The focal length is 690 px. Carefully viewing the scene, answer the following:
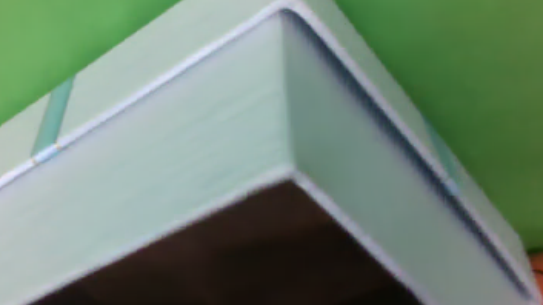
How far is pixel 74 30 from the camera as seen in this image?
0.235m

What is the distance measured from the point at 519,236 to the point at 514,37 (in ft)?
0.290

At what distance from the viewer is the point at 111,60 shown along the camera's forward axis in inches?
8.84

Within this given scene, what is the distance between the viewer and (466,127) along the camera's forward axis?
265 mm

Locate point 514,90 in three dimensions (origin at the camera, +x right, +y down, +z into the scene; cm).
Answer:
(8.7, -2.3, 25.9)

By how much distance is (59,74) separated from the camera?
244 mm

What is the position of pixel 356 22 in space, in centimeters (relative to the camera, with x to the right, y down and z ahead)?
(2.9, -4.5, 24.0)

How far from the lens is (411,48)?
24.7 cm

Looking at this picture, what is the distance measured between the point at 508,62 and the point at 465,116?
0.024 meters

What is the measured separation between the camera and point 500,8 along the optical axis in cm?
24.2

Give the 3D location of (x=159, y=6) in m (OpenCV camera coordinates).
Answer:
(-0.038, -0.049, 0.233)

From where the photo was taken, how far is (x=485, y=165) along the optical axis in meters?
0.274

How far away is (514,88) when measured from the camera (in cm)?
25.9

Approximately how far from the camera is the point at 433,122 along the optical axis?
26.4 centimetres
